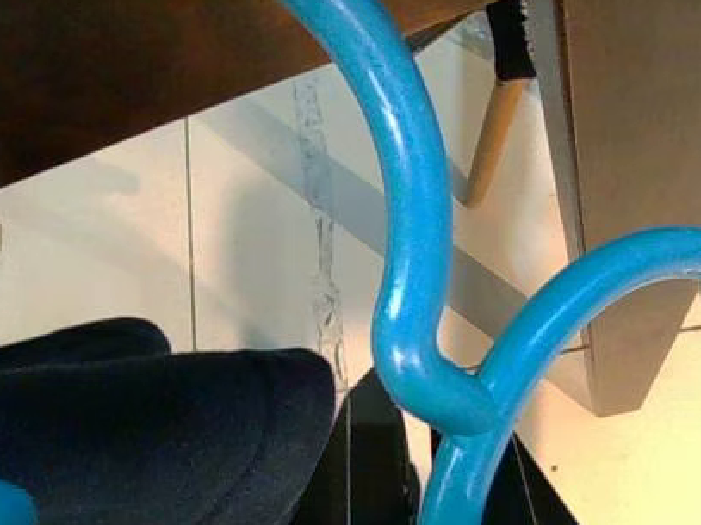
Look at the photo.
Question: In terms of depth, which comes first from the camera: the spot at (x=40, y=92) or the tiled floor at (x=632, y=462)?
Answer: The spot at (x=40, y=92) is in front.

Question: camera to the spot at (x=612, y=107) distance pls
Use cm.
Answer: It's about 14.4 cm away.

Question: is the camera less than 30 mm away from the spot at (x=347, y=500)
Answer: No.

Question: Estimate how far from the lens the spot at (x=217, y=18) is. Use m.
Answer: Looks like 0.114 m.

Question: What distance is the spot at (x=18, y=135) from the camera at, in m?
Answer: Depth: 0.135 m.

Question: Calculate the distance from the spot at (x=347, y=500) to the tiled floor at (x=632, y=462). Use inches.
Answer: They're about 29.9 in apart.

